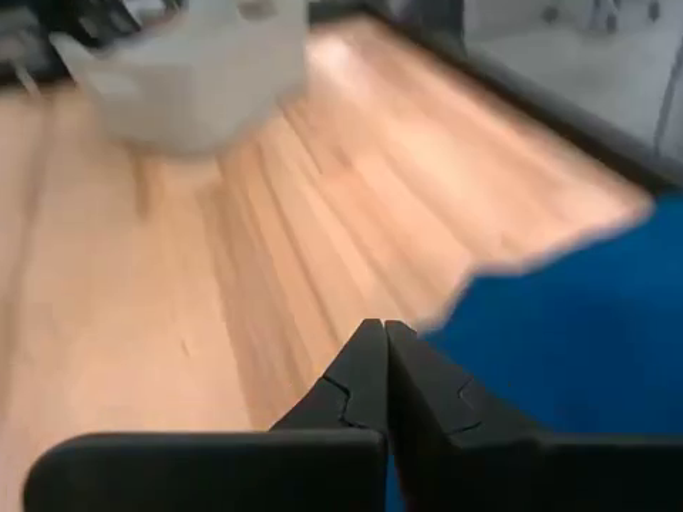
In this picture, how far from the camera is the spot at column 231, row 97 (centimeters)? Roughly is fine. 37 centimeters.
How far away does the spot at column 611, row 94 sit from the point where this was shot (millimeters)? 2182 millimeters.
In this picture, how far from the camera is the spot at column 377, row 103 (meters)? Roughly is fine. 0.43 meters.
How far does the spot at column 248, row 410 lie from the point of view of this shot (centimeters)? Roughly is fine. 21 centimeters.
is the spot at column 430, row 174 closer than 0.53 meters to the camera Yes.
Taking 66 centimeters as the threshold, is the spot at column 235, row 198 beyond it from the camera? No.
